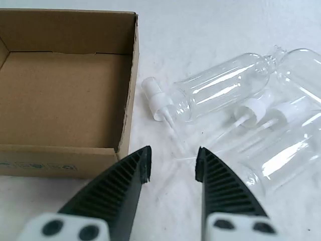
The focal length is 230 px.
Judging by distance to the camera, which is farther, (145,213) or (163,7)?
(163,7)

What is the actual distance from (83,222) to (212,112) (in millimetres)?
179

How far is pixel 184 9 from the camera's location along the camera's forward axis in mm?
331

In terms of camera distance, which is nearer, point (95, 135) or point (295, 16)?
point (95, 135)

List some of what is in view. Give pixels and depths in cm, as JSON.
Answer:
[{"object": "box", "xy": [131, 75], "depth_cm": 19.8}]

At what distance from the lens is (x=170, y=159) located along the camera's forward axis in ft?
0.66

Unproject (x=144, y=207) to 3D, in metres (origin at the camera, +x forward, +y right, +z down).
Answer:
(0.180, -0.016, 0.069)

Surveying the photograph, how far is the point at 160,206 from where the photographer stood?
181 mm

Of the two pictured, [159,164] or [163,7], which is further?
[163,7]

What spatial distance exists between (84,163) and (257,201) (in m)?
0.11

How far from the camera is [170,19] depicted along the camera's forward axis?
0.32m

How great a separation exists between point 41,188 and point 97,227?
0.459 feet

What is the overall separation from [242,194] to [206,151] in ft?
0.13

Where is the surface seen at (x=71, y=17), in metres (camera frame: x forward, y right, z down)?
(0.229, -0.094, -0.104)

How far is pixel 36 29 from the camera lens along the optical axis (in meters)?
0.24

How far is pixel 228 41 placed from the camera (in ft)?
0.96

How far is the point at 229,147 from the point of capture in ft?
0.69

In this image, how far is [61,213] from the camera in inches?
3.28
